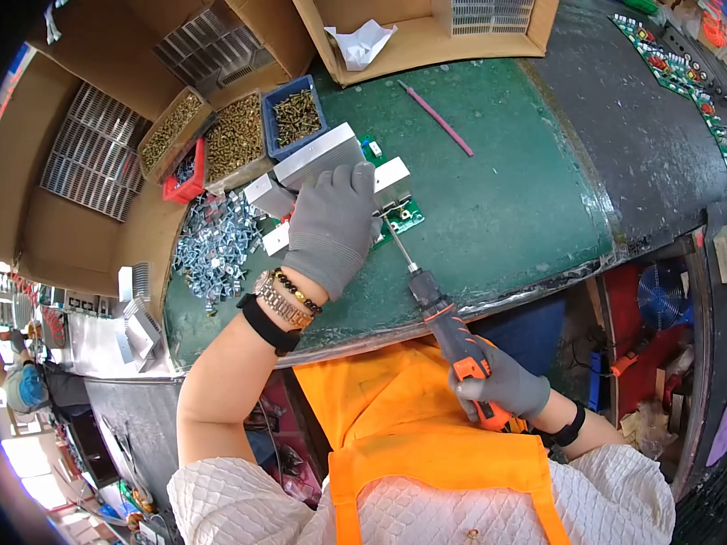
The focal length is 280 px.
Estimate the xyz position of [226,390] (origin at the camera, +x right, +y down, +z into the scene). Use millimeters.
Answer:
(-136, 116, 233)

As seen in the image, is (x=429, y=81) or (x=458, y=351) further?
(x=429, y=81)

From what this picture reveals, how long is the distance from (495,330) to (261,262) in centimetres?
42.9

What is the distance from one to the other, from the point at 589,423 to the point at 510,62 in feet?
2.018

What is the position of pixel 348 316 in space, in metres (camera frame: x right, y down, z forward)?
(-0.021, 0.059, 0.371)

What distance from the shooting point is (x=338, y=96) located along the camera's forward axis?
41.1cm

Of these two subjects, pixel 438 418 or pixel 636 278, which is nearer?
pixel 438 418

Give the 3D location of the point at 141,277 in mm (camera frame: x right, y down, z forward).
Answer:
(-465, 15, 444)

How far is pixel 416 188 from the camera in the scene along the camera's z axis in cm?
36.6

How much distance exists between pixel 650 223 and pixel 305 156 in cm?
55.3

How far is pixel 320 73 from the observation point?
17.08 inches

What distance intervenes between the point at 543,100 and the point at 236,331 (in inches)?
21.97

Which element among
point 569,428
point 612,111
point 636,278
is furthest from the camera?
point 636,278

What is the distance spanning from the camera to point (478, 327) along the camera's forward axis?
512 mm

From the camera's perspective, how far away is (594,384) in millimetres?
810

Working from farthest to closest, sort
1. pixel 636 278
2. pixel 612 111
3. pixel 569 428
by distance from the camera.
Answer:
pixel 636 278
pixel 612 111
pixel 569 428

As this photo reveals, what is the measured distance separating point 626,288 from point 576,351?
37.7 centimetres

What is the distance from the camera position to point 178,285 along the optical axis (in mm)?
444

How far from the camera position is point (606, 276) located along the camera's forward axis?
630 mm

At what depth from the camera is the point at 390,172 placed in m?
0.287

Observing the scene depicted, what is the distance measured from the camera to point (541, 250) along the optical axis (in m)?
0.321

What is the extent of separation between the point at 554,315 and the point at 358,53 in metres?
0.568

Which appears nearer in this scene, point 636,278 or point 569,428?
point 569,428
